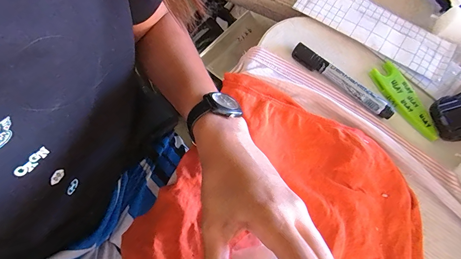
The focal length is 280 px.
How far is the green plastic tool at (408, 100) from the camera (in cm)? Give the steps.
Edges: (376, 68), (434, 140)
Actual size parallel to the image plane: about 11.1 cm
Size in the image = sqrt((434 - 376)^2 + (140 - 68)^2) = 92 px
Depth = focal length * actual size / size in the image = 280 * 11.1 / 92 = 33.8 cm
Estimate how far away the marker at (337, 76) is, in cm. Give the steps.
Edges: (293, 48), (392, 116)
Actual size parallel to the image plane: about 14.2 cm
Size in the image = sqrt((392 - 293)^2 + (116 - 48)^2) = 120 px
Depth = focal length * actual size / size in the image = 280 * 14.2 / 120 = 33.1 cm
